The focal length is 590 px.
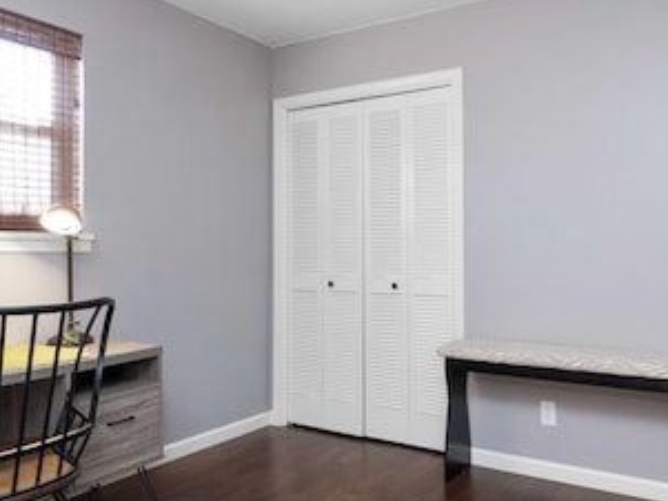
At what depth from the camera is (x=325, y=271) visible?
11.9 feet

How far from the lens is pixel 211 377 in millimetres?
3475

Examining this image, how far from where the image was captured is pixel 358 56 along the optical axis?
3.48 m

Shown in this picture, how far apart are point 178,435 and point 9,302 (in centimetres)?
111

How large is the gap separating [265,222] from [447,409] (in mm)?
1661

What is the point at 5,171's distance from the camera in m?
2.72

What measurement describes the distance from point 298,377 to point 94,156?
1.72 m

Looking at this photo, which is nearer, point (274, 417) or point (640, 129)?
point (640, 129)

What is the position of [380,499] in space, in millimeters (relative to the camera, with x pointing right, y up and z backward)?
(225, -1131, -2593)

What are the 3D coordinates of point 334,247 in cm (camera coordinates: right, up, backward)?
(3, 1, -360)

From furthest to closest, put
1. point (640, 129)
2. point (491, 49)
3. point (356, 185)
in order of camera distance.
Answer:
point (356, 185) → point (491, 49) → point (640, 129)

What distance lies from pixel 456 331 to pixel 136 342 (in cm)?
158

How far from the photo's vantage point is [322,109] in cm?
366

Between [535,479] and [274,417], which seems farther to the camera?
[274,417]

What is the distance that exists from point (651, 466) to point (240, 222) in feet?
8.52

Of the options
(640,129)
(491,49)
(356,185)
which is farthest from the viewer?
(356,185)

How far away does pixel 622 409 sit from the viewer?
250 cm

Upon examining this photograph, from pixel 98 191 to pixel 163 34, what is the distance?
94 centimetres

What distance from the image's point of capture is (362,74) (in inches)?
136

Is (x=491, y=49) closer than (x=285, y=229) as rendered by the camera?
Yes

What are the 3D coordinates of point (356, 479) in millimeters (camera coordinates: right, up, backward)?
(127, -1132, -2843)

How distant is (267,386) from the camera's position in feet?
12.5

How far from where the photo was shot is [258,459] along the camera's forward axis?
320 centimetres
